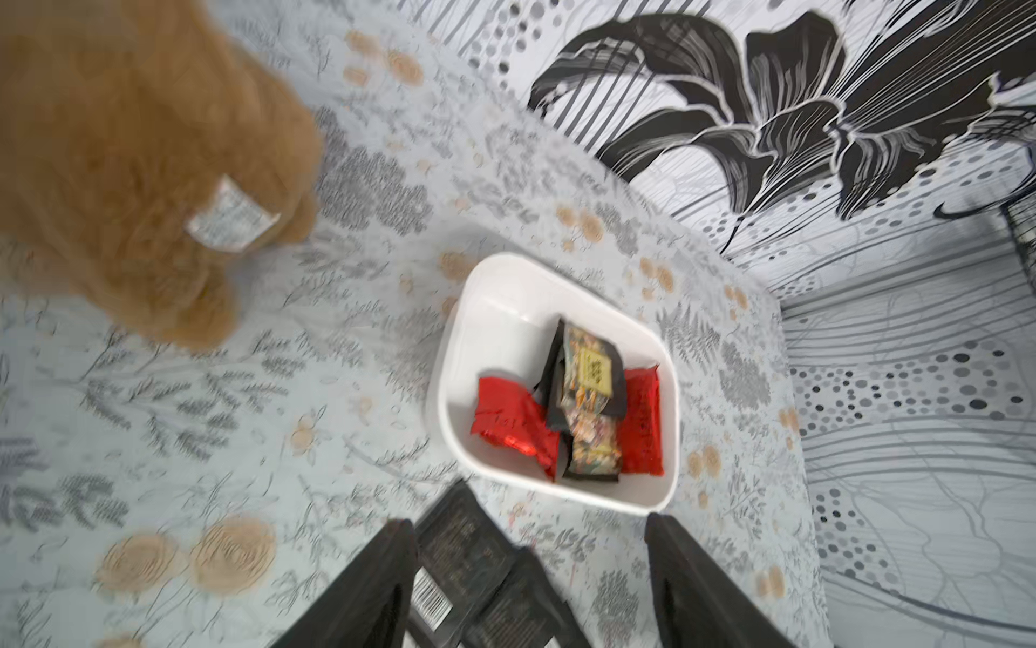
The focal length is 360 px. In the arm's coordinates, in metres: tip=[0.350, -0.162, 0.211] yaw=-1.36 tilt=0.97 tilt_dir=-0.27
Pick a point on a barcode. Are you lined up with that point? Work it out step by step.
Barcode: at (433, 606)
Going straight down, the gripper lands at: (361, 494)
Error right in the picture: about 0.055 m
Error up in the picture: about -0.069 m
Picture right, in the arm's axes = (cos(yaw), sin(yaw)) = (cos(-1.36), sin(-1.36)) = (0.209, -0.978)
Picture up, in the arm's axes = (-sin(yaw), cos(yaw)) = (0.978, 0.209)
Move = error right * picture right + error up * picture up = 0.055 * (0.209, -0.978) + (-0.069) * (0.978, 0.209) = (-0.056, -0.068) m
Goal = tip + move = (0.350, -0.162) + (-0.056, -0.068) = (0.294, -0.230) m
Distance to move = sqrt((-0.056)^2 + (-0.068)^2) = 0.088 m
Lined up (within 0.02 m)? 0.088 >= 0.02, so no
